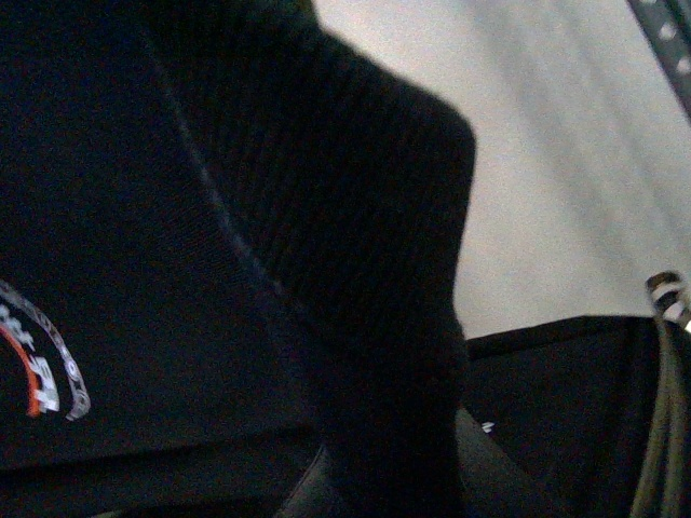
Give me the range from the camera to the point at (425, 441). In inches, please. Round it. 3 inches
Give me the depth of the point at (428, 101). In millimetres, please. 62 millimetres
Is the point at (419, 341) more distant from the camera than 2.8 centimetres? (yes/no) yes
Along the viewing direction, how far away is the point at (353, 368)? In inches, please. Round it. 3 inches
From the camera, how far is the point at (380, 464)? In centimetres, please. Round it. 7 centimetres
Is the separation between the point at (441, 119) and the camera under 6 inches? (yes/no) yes
